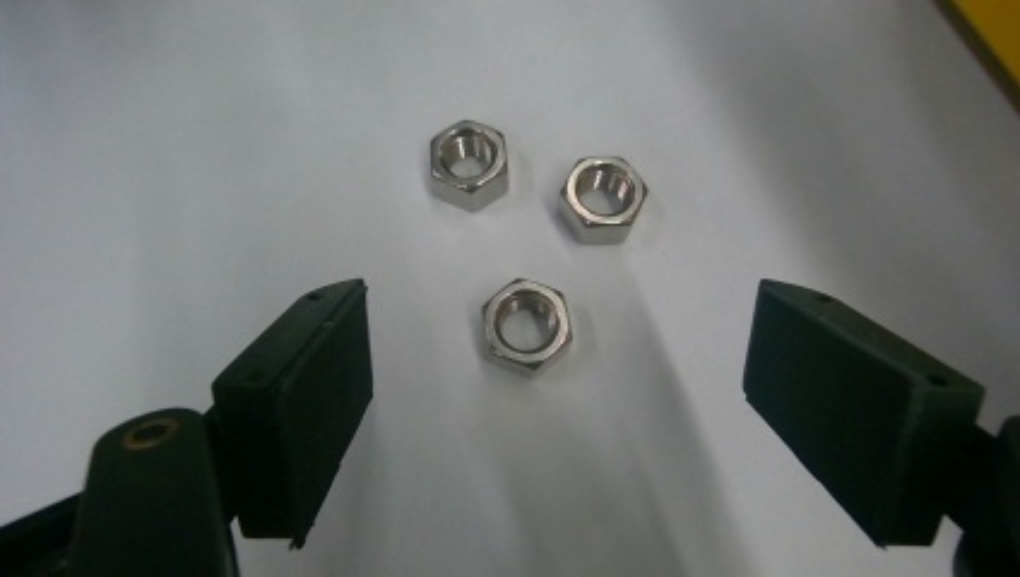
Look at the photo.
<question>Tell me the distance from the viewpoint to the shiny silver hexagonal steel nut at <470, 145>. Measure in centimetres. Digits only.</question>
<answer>14.6</answer>
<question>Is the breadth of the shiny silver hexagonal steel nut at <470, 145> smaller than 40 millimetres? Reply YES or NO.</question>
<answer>YES.</answer>
